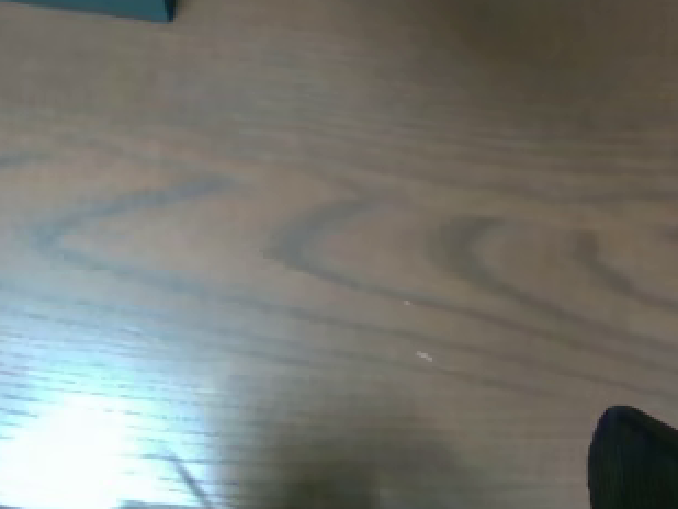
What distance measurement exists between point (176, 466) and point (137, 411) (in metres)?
0.04

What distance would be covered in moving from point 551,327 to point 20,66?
13.44 inches

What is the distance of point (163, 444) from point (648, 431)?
1.155 ft

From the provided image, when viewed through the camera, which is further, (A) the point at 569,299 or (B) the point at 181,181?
(A) the point at 569,299

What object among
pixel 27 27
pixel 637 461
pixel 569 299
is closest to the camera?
pixel 637 461

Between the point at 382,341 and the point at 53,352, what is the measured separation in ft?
0.62

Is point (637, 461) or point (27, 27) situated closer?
point (637, 461)

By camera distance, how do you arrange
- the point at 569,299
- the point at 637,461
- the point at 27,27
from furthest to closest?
the point at 569,299 > the point at 27,27 > the point at 637,461

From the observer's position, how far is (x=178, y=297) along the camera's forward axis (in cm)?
40.2

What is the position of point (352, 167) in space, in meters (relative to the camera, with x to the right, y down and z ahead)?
(0.006, -0.050, 0.414)

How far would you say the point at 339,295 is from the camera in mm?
416

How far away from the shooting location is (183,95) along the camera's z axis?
15.62 inches

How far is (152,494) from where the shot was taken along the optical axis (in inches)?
15.92

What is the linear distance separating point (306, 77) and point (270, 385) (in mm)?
178

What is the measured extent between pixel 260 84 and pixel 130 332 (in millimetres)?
161

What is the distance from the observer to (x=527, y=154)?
429 millimetres

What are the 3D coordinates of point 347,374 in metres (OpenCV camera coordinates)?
(0.003, 0.068, 0.419)

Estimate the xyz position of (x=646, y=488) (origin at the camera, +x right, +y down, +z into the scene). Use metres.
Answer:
(0.035, 0.027, 0.091)

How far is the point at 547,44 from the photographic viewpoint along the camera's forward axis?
42.7 centimetres

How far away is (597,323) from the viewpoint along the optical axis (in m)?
0.44

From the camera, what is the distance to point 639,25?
0.43m

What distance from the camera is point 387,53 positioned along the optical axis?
0.41 metres

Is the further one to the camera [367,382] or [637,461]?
[367,382]
